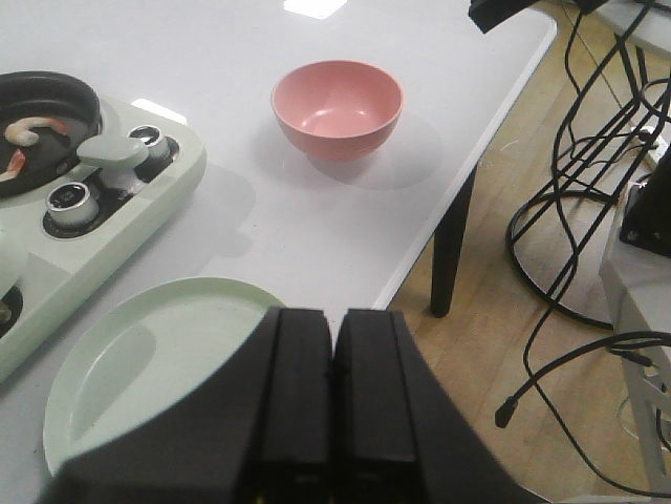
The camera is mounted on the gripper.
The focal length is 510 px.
Prompt: Check whether the width of the pink bowl is under 8 inches.
(A) No
(B) Yes
Response: (B)

Prompt: Work out how far the pink bowl is from the camera's viewpoint.
(A) 4.8 inches
(B) 48.4 inches
(C) 22.4 inches
(D) 10.4 inches
Response: (C)

